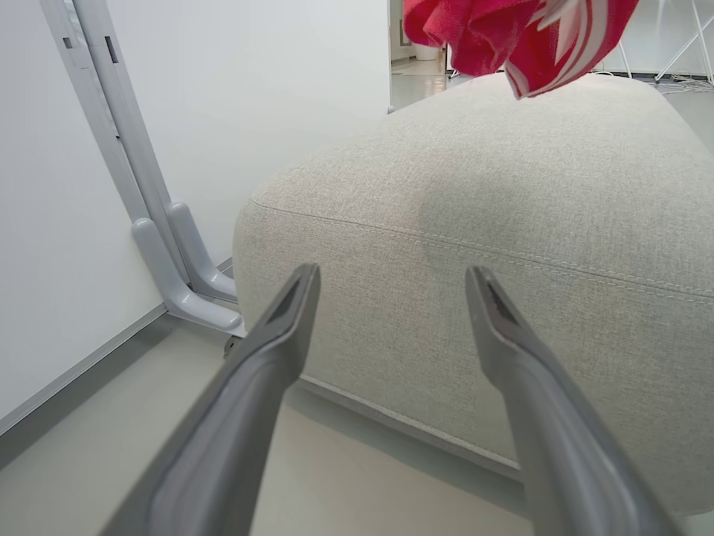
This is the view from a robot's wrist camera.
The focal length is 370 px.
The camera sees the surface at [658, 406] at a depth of 24.9 cm.
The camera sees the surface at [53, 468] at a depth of 50.5 cm.
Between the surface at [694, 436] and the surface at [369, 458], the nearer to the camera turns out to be the surface at [694, 436].
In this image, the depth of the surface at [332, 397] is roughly 47.3 cm.
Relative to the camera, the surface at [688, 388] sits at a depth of 23.6 cm.
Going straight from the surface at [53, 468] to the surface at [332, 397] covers 39.6 cm.
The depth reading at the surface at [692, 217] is 26.5 cm.
